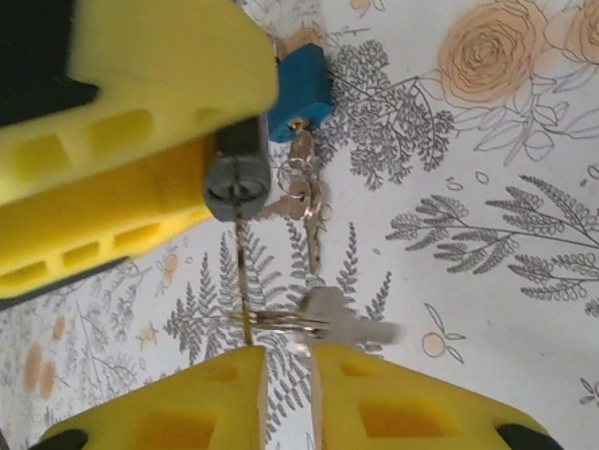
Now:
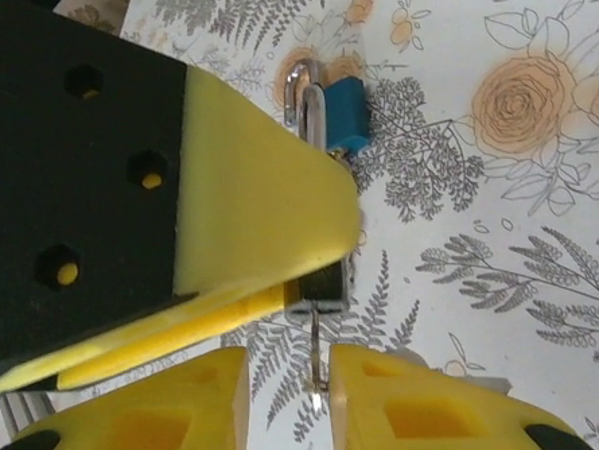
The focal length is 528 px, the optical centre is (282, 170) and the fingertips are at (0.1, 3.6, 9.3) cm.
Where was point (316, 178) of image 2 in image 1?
[233, 24]
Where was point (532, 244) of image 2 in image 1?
[510, 195]
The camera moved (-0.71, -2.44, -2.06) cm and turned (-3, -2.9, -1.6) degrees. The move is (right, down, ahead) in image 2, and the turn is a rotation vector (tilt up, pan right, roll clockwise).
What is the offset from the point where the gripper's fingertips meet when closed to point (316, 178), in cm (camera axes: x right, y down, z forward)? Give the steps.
In image 1: (233, 24)
Lens distortion: small
With the camera's turn undone = (233, 24) rotated by (3, 2.9, 1.6) degrees = (264, -7)
Disparity in y = -7 - 178 = -185 px
Pixels from centre = -7 - 170 = -177 px
Depth = (focal length * move down - pixels from centre * move ahead) / disparity = (528 * (-2.44) - (-177) * (-2.06)) / (-185) = (-1288.32 - 364.62) / (-185) = -1652.94 / (-185) = 8.9 cm
Right of the camera = (x - centre x) * depth / focal length = (316 - 282) * 8.9 / 528 = 0.6 cm
Down from the camera = (y - centre y) * depth / focal length = (178 - 170) * 8.9 / 528 = 0.1 cm
Offset = (right, down, depth) - fingertips = (0.6, 0.1, 8.9) - (0.1, 3.6, 9.3) = (0.5, -3.5, -0.4) cm
Would the fingertips close on that exact spot? no
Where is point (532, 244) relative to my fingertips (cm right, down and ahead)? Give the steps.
In image 1: (510, 195)
Lens distortion: small
With the camera's turn undone = (510, 195) rotated by (3, 2.9, 1.6) degrees = (542, 174)
Disparity in y = 174 - 244 = -70 px
Pixels from centre = 174 - 170 = 4 px
Depth = (focal length * move down - pixels from centre * move ahead) / disparity = (528 * (-2.44) - 4 * (-2.06)) / (-70) = (-1288.32 - (-8.24)) / (-70) = -1280.08 / (-70) = 18.3 cm
Right of the camera = (x - centre x) * depth / focal length = (532 - 282) * 18.3 / 528 = 8.7 cm
Down from the camera = (y - centre y) * depth / focal length = (244 - 170) * 18.3 / 528 = 2.6 cm
Offset = (right, down, depth) - fingertips = (8.7, 2.6, 18.3) - (0.1, 3.6, 9.3) = (8.6, -1.0, 9.0) cm
Would the fingertips close on that exact spot? no
